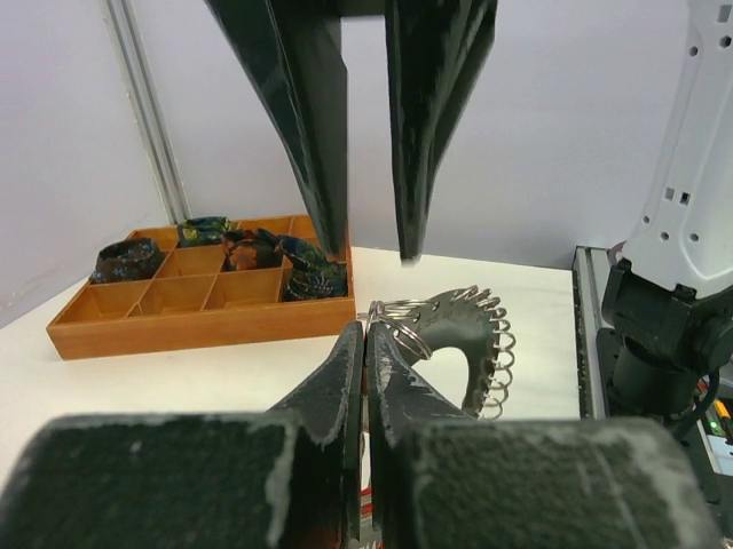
Input: Would you say the point at (5, 319) or the point at (404, 379) is farther from the camera?
Output: The point at (5, 319)
Input: Depth to the point at (22, 42), please. (Unit: centimeters)
Output: 59.0 cm
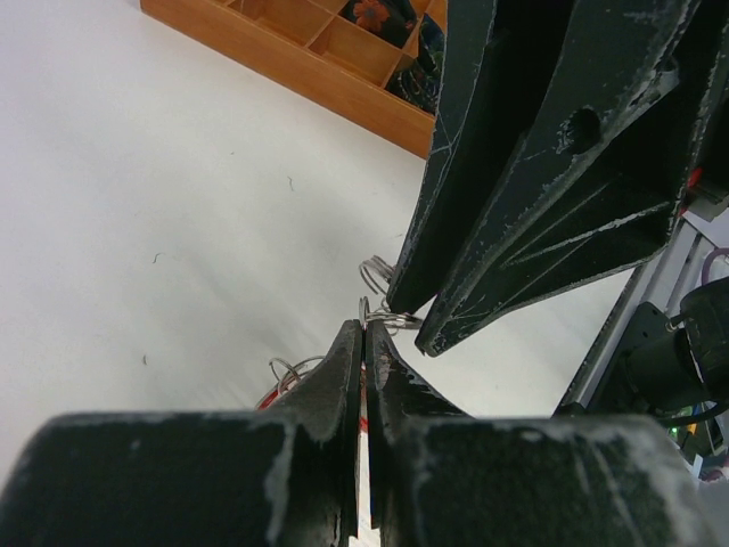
Input: Would you say the point at (509, 218) or the point at (604, 62) is farther from the camera?
Output: The point at (509, 218)
Input: Depth to the point at (88, 100), please. (Unit: centimeters)
Output: 37.6 cm
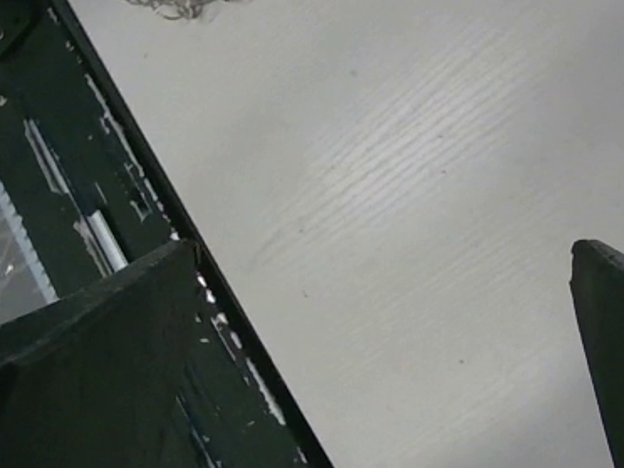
Input: Would you say the point at (326, 57) or the point at (520, 222) is farther from the camera?
Output: The point at (326, 57)
Input: Depth to the point at (188, 291), please. (Unit: centimeters)
Output: 15.0 cm
